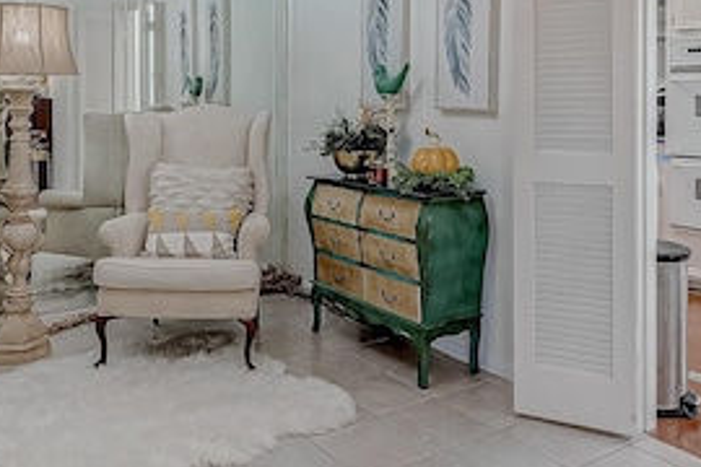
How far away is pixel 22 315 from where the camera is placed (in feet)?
11.0

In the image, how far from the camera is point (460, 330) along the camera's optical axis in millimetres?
3376

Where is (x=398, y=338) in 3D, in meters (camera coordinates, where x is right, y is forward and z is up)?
(0.22, 3.80, -0.52)

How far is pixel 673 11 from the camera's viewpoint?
4841mm

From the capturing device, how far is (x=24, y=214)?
335 cm

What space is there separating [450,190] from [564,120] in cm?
63

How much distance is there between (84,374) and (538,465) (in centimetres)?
188

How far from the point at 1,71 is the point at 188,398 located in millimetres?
1707

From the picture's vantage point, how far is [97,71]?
13.0 ft

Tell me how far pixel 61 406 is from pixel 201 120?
1.76 meters

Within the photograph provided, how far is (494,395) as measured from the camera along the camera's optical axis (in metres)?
3.23

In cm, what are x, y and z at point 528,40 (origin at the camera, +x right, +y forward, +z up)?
(69, 285, 78)

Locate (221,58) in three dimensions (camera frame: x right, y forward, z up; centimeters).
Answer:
(-84, 439, 113)

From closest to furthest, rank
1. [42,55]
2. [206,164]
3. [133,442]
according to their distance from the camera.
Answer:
[133,442]
[42,55]
[206,164]

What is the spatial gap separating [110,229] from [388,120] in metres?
1.54

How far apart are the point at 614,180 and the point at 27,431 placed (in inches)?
92.9

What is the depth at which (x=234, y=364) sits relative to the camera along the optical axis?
333 cm

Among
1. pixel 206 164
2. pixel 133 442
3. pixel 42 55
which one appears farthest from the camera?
pixel 206 164

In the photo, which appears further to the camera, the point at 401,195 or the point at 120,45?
the point at 120,45

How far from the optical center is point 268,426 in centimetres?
274

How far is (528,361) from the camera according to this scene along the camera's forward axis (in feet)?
9.88

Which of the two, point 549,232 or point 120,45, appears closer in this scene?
point 549,232
